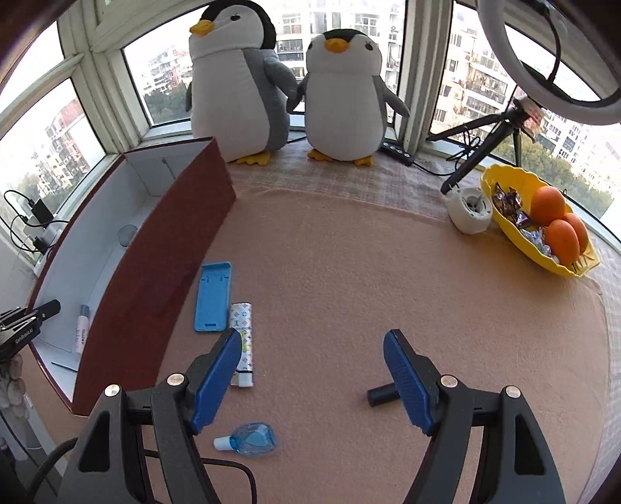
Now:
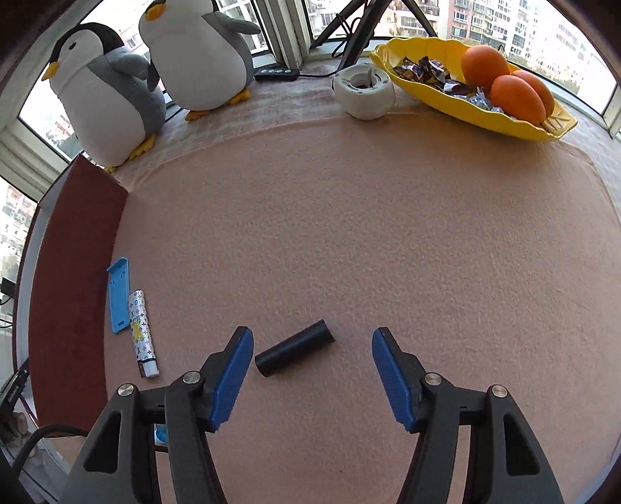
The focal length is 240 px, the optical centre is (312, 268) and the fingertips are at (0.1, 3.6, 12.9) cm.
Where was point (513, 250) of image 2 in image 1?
[529, 353]
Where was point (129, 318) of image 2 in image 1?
[230, 325]
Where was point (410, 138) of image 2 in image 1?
[487, 257]
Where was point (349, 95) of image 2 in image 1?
[463, 212]
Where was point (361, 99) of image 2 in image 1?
[470, 220]
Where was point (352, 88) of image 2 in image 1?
[467, 208]
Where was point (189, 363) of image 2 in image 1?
[294, 386]
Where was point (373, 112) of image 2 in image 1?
[472, 230]
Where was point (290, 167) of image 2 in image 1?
[408, 252]
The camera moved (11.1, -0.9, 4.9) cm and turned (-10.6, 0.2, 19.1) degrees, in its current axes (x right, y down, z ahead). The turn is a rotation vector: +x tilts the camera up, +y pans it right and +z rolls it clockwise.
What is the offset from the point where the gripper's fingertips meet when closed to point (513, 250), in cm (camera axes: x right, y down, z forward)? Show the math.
Match in image 1: (529, 353)
Lens distortion: too large to triangulate
Depth ~ 14.4 cm
Right of the camera ~ 16.5 cm
Down from the camera ~ -1.5 cm
Offset = (right, down, depth) - fingertips = (16.5, -1.5, 14.4) - (0.1, 3.6, 12.9) = (16.4, -5.1, 1.5) cm
Would closing now pinch that exact spot? no
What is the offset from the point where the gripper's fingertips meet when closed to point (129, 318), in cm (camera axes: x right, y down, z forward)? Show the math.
Match in image 1: (230, 325)
Lens distortion: too large to triangulate
Depth ~ 17.7 cm
Right of the camera ~ -17.5 cm
Down from the camera ~ 4.7 cm
Offset = (right, down, depth) - fingertips = (-17.5, 4.7, 17.7) - (0.1, 3.6, 12.9) = (-17.6, 1.1, 4.8) cm
Would closing now pinch that exact spot? no
